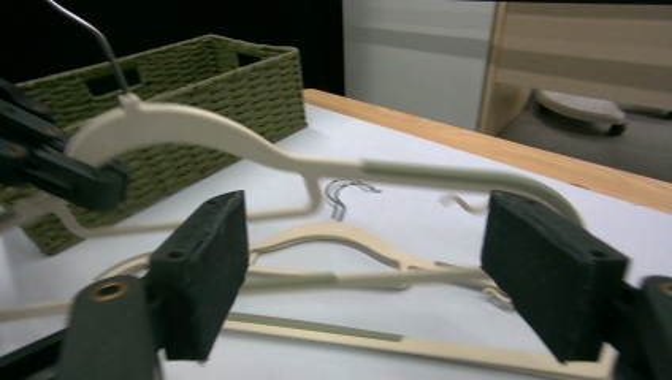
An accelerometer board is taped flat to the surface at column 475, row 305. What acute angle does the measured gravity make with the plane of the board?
90 degrees.
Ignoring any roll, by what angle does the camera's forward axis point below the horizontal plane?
35 degrees.
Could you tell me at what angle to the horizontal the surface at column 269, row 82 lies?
89 degrees.
